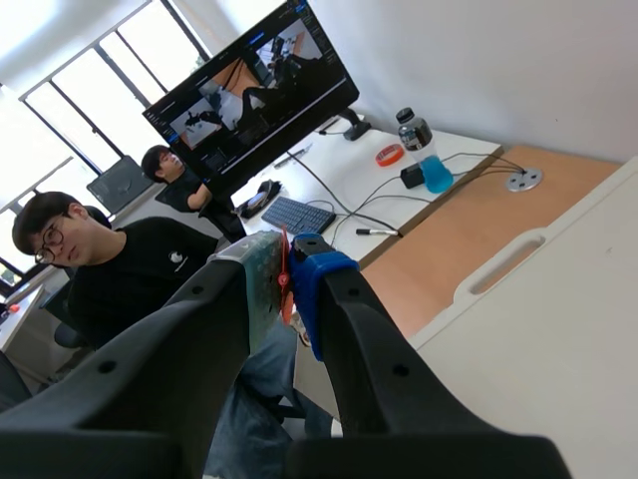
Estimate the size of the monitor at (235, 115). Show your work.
Real span ≈ 60.3 cm
Edges: (180, 158), (330, 43)
Span in the image = √((330 - 180)² + (158 - 43)²) = 189 px
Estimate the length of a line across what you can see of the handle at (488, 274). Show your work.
Real span ≈ 13.2 cm
Edges: (455, 302), (544, 229)
Span in the image = √((544 - 455)² + (302 - 229)²) = 115 px
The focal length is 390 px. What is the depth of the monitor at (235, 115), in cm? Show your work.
Distance = focal length × real span / span in the image = 390 × 60.3 / 189 = 124.4 cm
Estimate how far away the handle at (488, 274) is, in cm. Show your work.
Distance = focal length × real span / span in the image = 390 × 13.2 / 115 = 44.8 cm
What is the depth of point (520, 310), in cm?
38.9
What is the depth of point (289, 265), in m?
0.127
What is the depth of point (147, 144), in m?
3.162
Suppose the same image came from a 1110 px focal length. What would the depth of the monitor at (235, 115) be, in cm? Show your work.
Distance = focal length × real span / span in the image = 1110 × 60.3 / 189 = 354.1 cm
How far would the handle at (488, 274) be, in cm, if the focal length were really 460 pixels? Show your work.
Distance = focal length × real span / span in the image = 460 × 13.2 / 115 = 52.8 cm
